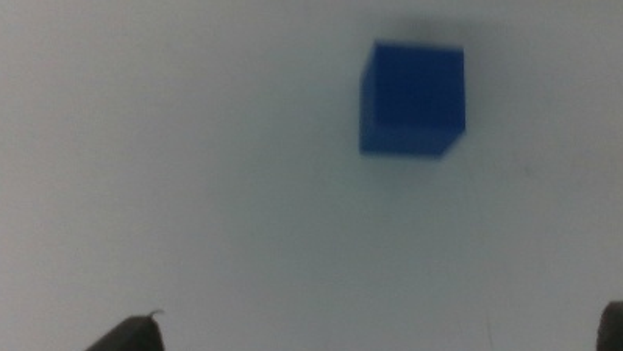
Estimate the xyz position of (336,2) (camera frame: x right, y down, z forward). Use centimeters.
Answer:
(1.6, -10.9, 44.6)

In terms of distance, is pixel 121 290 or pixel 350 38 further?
pixel 350 38

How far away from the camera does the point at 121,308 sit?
0.389m

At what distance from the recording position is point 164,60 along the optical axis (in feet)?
1.397

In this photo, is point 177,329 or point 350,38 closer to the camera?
point 177,329

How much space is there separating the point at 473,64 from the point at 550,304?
15.5 cm

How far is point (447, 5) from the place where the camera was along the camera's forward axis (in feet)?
1.489

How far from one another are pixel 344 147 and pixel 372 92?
46 millimetres

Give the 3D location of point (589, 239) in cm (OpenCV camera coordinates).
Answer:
(16.6, 3.8, 41.4)

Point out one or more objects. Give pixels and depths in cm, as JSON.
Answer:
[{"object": "blue cube", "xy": [414, 97], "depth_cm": 38.1}]

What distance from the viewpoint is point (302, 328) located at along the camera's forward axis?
1.284ft

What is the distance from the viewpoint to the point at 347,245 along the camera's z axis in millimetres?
406

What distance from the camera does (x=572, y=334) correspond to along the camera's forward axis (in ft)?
1.315

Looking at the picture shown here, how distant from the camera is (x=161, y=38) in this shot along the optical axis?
1.408 feet

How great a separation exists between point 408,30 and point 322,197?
0.123 meters

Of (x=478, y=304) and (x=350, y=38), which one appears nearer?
(x=478, y=304)

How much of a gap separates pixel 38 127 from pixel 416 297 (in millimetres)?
235

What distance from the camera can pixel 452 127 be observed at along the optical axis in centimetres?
37.9
